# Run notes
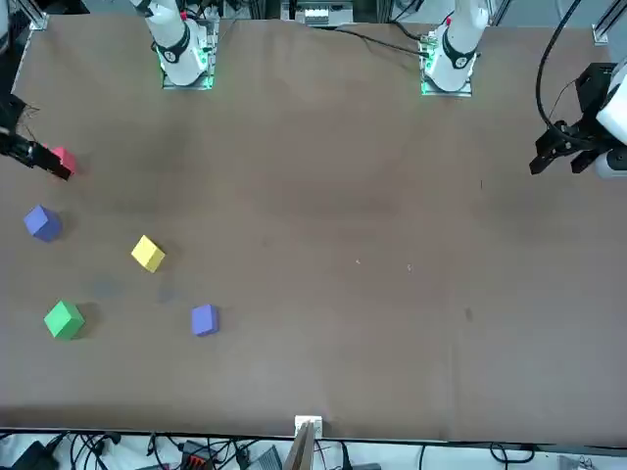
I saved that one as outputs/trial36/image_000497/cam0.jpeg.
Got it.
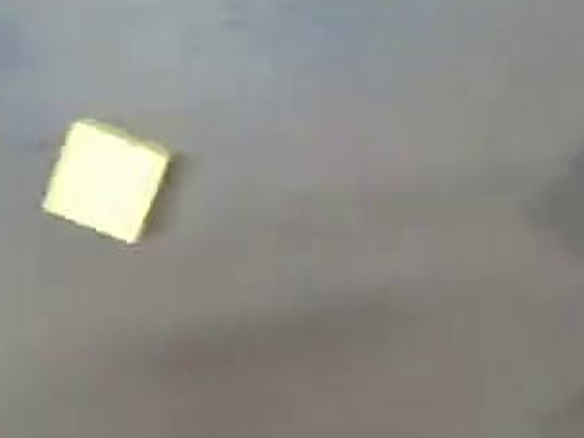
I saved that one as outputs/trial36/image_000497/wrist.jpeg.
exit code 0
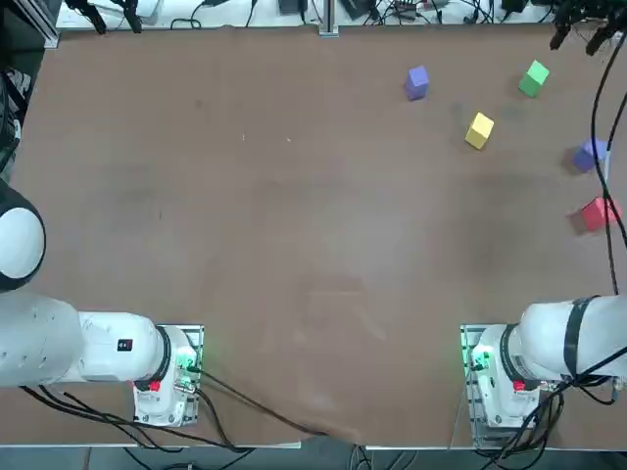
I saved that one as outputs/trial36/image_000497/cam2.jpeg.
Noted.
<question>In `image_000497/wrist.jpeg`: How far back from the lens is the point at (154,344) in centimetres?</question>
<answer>About 53.8cm.</answer>
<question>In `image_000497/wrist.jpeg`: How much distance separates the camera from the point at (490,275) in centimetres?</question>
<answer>Roughly 55.6cm.</answer>
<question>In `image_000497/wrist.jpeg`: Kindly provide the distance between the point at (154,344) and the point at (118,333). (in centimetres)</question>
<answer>Roughly 2.8cm in a straight line.</answer>
